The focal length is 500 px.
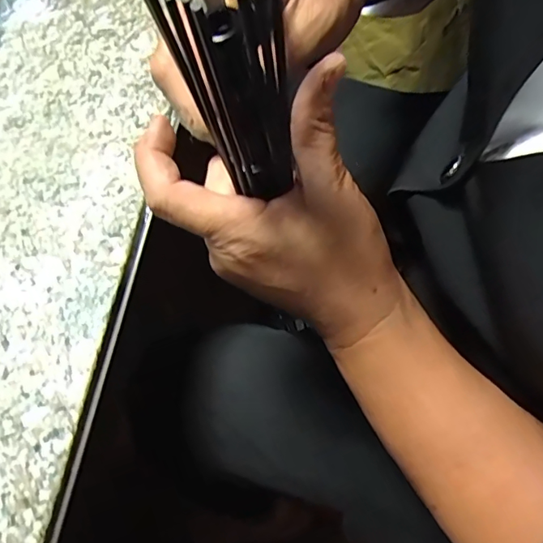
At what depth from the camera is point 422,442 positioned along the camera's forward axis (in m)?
0.22

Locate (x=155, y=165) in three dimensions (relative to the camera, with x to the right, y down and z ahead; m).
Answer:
(-0.047, -0.042, 0.202)

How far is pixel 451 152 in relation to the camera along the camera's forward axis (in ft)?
0.88

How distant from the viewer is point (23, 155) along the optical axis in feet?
1.03

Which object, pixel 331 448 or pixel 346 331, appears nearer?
pixel 346 331

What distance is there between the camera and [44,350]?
0.25m

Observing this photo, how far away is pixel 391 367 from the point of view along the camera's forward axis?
8.73 inches

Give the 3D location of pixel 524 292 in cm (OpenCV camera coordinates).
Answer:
(10.9, 1.0, 21.6)

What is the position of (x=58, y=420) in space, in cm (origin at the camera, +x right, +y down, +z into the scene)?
(-10.4, 7.3, 23.6)

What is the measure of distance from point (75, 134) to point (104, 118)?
0.81 inches

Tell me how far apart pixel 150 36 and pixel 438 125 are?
0.674 feet

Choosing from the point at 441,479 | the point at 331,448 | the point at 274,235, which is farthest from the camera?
the point at 331,448

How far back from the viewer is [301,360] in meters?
0.37

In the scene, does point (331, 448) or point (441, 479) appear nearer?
point (441, 479)

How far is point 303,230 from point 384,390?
0.273 ft

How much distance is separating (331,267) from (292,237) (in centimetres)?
2.1

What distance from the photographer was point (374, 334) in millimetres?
222

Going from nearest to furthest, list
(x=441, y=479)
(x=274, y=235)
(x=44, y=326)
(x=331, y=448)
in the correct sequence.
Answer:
1. (x=274, y=235)
2. (x=441, y=479)
3. (x=44, y=326)
4. (x=331, y=448)

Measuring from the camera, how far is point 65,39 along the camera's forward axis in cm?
35.8

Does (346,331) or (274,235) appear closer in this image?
(274,235)

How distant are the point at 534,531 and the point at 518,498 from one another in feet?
0.04

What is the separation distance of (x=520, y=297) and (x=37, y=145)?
0.29 m

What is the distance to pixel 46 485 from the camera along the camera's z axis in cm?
22.2
